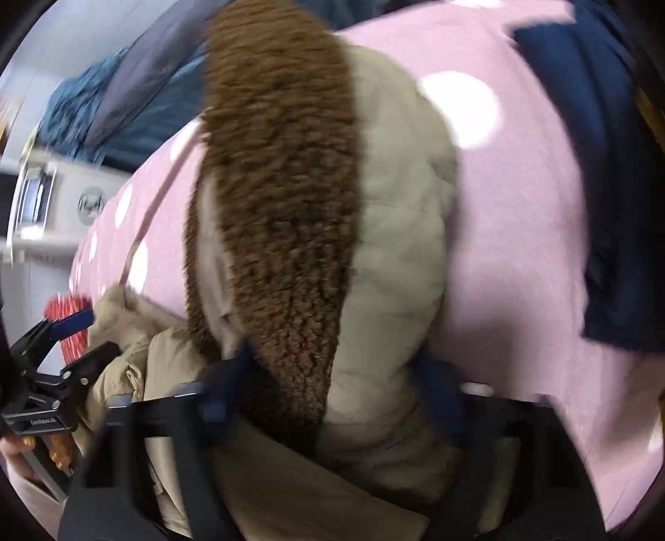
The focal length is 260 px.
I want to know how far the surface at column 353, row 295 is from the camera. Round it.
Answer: 0.08 metres
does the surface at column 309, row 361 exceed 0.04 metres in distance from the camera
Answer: yes
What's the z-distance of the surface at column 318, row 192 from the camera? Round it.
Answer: 0.07 metres
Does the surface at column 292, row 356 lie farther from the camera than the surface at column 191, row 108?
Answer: no
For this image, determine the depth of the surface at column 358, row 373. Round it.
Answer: 0.09 metres
